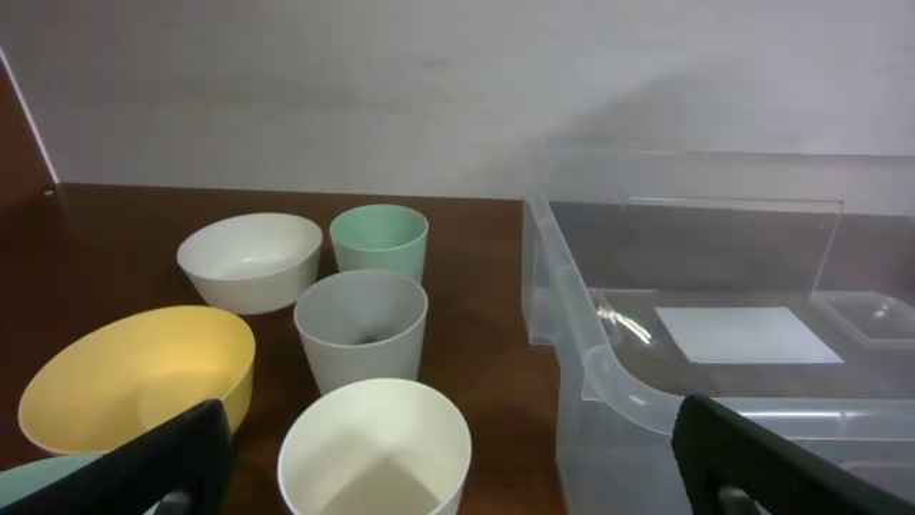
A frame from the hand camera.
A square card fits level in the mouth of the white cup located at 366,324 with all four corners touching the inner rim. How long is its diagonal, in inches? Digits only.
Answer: 2.8
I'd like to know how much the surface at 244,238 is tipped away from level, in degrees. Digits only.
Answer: 66
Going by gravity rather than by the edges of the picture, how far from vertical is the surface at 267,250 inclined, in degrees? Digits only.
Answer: 33
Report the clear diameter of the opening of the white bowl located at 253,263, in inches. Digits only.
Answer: 4.3
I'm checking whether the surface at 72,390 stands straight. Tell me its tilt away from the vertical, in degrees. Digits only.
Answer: 11
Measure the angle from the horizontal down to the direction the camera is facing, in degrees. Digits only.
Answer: 30
